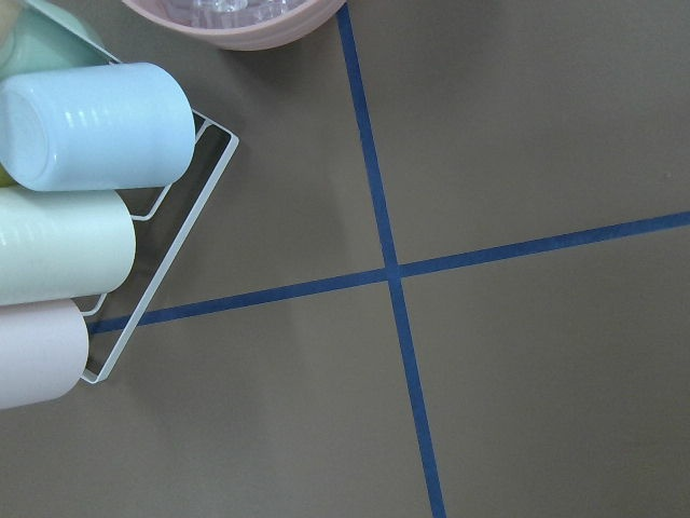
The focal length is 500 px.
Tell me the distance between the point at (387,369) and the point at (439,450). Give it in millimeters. 71 millimeters
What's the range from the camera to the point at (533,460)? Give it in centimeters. 36.7 centimeters
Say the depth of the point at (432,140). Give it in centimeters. 37.6 centimeters
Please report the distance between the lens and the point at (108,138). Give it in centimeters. 26.4 centimeters
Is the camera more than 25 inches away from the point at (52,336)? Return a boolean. false
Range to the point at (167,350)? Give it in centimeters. 39.8 centimeters
